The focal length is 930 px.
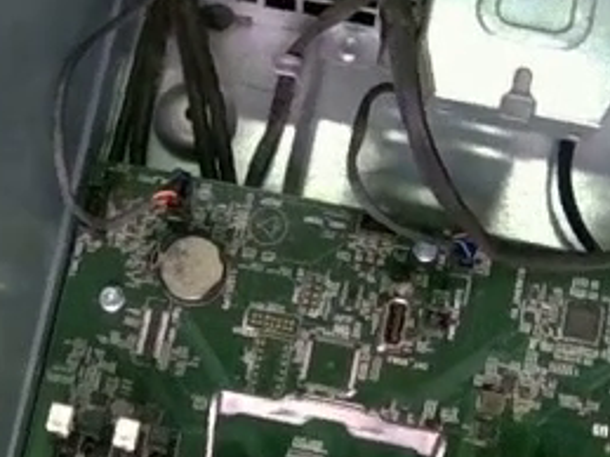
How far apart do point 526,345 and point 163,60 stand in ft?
0.511

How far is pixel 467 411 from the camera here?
0.287 m

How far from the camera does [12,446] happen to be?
277 mm

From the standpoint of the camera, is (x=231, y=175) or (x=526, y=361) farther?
(x=231, y=175)

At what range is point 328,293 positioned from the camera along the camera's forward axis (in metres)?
0.295

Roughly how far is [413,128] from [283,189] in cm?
8.8

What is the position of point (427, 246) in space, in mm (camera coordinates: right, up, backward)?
(38, -6, -297)

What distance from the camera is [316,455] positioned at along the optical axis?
0.284 meters

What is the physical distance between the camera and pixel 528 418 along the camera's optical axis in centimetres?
28.6

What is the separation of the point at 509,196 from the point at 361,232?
5.4 cm

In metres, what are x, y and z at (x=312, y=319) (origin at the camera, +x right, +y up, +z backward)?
(0.002, -0.029, -0.294)

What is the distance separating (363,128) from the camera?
0.866ft

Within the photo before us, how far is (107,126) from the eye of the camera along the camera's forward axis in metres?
0.321

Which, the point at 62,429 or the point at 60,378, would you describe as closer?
the point at 62,429

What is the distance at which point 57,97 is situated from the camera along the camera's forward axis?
0.264 meters

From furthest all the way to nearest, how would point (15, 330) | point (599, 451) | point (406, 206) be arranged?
point (406, 206), point (599, 451), point (15, 330)

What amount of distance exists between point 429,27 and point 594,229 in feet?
0.389

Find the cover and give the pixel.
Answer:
[399, 434]
